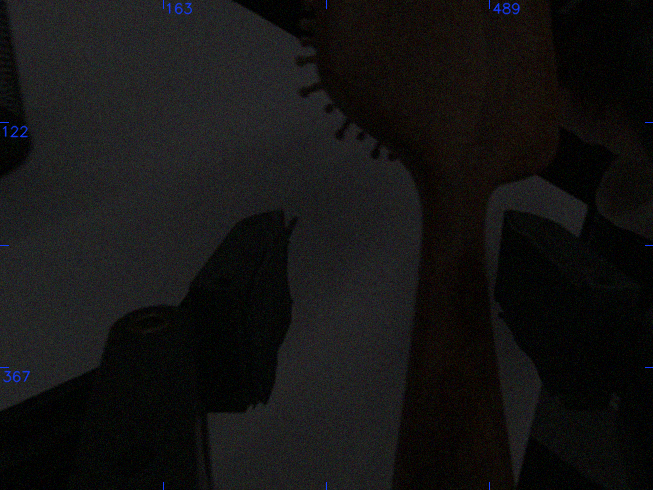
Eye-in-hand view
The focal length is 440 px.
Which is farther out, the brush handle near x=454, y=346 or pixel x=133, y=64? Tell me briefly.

Pixel x=133, y=64 is further away.

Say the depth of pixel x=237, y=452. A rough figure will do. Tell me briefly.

179mm.

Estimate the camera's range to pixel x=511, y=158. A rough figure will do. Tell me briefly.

Pixel x=511, y=158 sits about 112mm away.

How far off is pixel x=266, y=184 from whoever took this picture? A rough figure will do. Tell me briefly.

Depth: 308mm.

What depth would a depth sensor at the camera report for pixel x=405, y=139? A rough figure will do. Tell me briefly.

About 107mm.

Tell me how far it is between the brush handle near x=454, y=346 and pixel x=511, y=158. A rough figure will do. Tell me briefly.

Best guess: 52mm.

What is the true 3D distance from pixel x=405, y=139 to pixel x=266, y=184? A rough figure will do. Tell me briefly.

About 210mm, straight-line.

